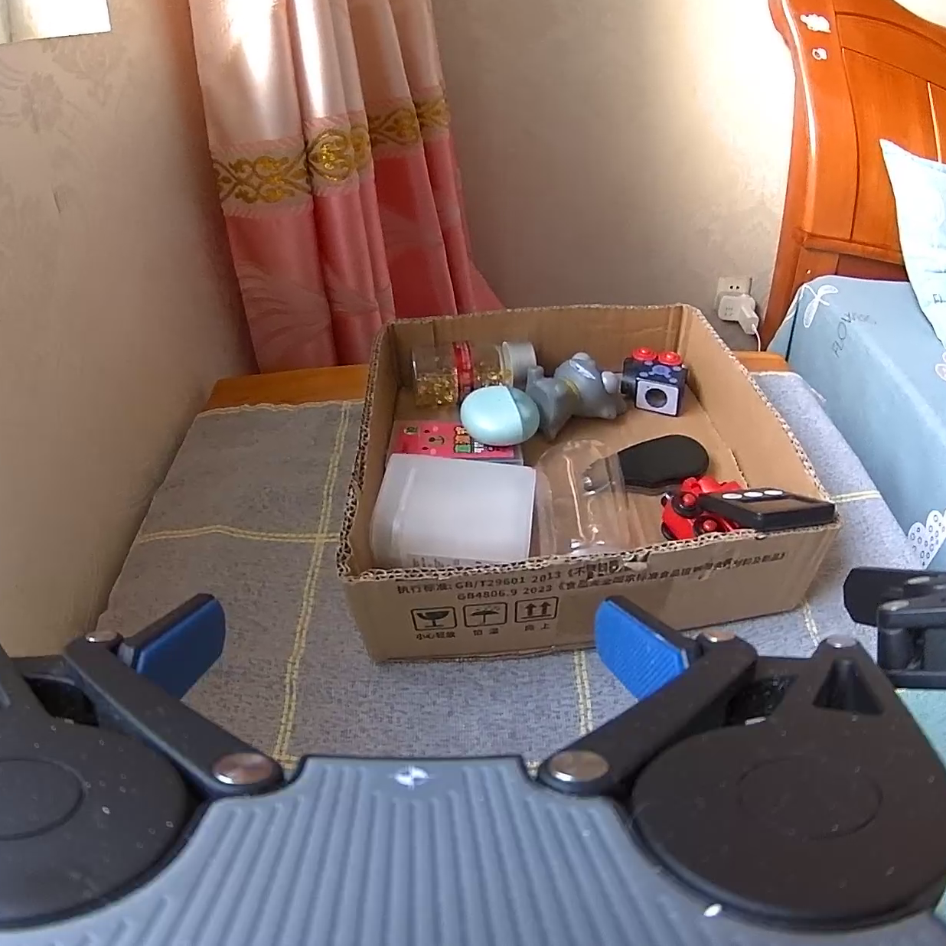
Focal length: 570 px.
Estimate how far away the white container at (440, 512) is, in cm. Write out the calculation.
Real size ≈ 8.0 cm
Edges: (374, 509), (532, 521)
Size in pixels = √((532 - 374)² + (521 - 509)²) = 158 px
Depth = focal length × real size / size in pixels = 570 × 8.0 / 158 = 28.9 cm
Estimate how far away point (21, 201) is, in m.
0.256
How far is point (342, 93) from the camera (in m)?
0.432
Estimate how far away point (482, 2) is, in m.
0.724
